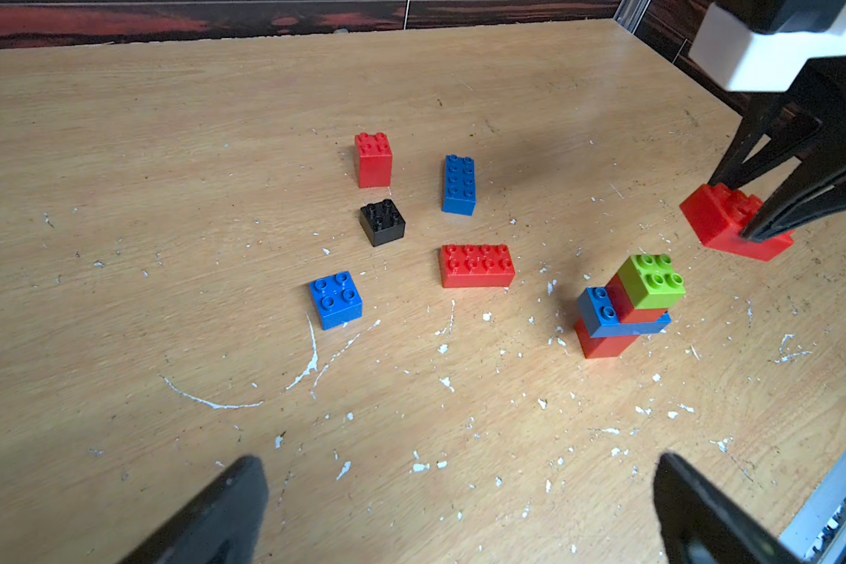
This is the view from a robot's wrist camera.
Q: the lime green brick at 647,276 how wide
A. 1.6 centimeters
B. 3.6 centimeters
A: B
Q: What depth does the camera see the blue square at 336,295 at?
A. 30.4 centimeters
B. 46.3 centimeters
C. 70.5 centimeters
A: A
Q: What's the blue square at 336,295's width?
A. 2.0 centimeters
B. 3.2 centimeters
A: B
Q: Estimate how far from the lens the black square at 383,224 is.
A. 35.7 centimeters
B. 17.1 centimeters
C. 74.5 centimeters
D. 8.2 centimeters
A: A
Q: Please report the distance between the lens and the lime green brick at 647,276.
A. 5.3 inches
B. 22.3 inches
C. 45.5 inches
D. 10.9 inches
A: D
